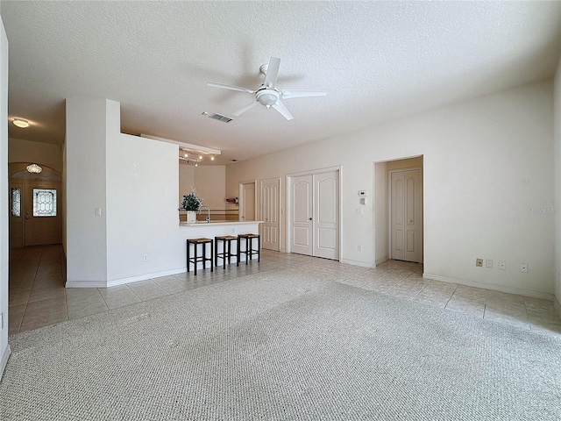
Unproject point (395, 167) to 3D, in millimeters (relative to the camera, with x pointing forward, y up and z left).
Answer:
(5805, 1017, -2756)

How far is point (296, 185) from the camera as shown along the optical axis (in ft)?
21.5

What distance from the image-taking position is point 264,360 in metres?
1.88

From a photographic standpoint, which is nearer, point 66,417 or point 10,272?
point 66,417

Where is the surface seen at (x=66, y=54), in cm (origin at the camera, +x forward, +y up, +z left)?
(263, 169, 232)

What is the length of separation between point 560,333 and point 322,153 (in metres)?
4.66

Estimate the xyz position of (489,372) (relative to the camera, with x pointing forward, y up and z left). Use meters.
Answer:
(1.75, -1.17, -1.51)

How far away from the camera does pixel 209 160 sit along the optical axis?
319 inches

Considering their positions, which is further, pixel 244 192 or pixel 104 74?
pixel 244 192

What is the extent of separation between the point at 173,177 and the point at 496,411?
4744 millimetres

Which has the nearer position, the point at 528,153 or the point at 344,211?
the point at 528,153

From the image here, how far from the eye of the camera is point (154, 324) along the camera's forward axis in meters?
2.45

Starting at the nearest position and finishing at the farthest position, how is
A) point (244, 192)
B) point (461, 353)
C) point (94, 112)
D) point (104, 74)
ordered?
point (461, 353) → point (104, 74) → point (94, 112) → point (244, 192)

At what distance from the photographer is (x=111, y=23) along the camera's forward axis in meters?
2.19

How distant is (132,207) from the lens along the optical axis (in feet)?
13.0

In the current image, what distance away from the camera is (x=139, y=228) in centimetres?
407

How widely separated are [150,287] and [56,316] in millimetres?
1131

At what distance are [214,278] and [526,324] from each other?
406 cm

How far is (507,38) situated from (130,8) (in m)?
3.50

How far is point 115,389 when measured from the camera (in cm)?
156

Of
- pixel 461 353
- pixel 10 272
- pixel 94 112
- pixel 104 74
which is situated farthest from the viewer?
pixel 10 272

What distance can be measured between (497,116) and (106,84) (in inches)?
216

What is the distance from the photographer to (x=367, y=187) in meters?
5.03
